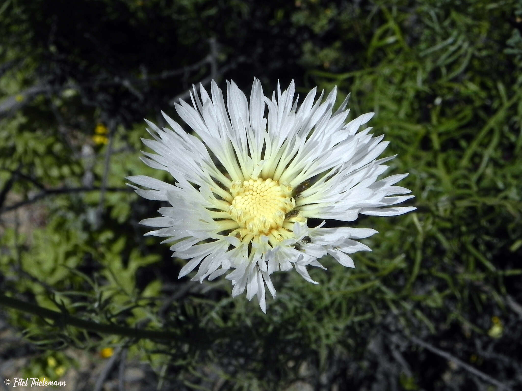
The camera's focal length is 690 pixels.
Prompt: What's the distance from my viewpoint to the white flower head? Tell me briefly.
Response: The white flower head has a depth from the camera of 15.5 centimetres.

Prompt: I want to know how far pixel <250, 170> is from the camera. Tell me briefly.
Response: The camera sees pixel <250, 170> at a depth of 15.4 centimetres.

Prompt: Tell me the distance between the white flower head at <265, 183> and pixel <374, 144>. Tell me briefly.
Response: Pixel <374, 144> lies at a distance from the white flower head at <265, 183> of about 2.8 centimetres.

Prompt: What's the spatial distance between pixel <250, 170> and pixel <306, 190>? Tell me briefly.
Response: The real-world distance between pixel <250, 170> and pixel <306, 190> is approximately 1.3 centimetres.

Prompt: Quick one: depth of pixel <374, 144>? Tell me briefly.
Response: From the lens, pixel <374, 144> is about 14.0 centimetres away.

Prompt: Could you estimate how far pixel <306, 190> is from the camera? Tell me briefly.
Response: The camera is separated from pixel <306, 190> by 15.2 centimetres.

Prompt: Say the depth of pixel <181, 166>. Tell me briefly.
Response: In camera coordinates, pixel <181, 166> has a depth of 14.3 centimetres.

